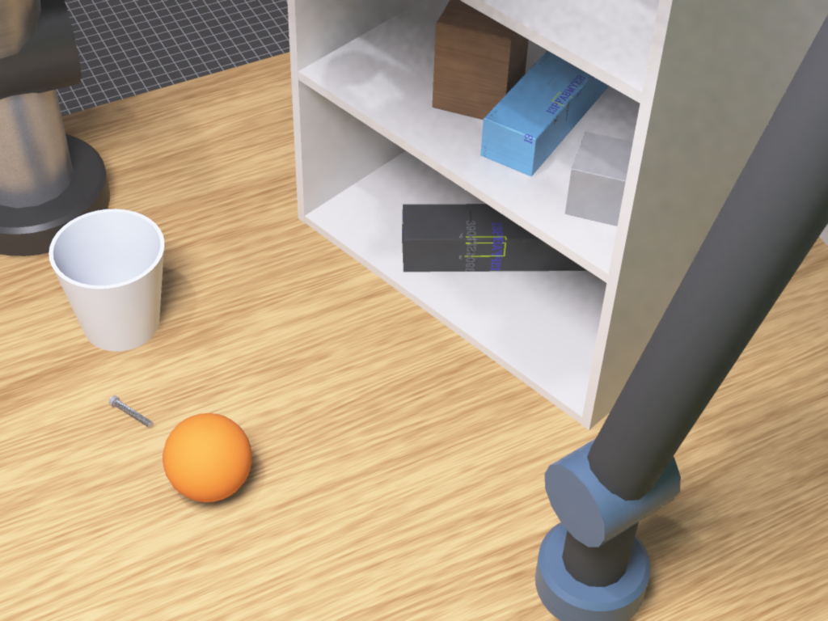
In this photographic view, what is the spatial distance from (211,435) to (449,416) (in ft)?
0.673

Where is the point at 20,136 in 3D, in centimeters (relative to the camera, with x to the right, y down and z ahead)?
(-33.2, -14.7, 115.3)

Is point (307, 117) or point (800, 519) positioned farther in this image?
point (307, 117)

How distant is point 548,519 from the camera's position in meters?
1.039

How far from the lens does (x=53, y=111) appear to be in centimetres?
116.9

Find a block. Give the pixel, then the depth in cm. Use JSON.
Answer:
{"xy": [475, 61], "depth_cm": 105.4}

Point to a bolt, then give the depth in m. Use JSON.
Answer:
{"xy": [129, 411], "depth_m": 1.091}

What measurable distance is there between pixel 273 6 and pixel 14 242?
1.868m

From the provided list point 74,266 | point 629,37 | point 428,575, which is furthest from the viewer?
point 74,266

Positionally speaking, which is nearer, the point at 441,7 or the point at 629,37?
the point at 629,37

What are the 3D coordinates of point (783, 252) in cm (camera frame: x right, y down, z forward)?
(17.6, -2.7, 64.8)

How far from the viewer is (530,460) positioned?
1.077 m

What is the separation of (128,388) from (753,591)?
51.6cm

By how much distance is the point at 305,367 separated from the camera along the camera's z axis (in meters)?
1.137

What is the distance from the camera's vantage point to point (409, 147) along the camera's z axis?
1073 millimetres

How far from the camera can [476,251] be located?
1.187 meters

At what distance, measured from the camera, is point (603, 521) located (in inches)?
34.22

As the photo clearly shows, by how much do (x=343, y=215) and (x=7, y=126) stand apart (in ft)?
0.995

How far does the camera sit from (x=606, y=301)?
0.995m
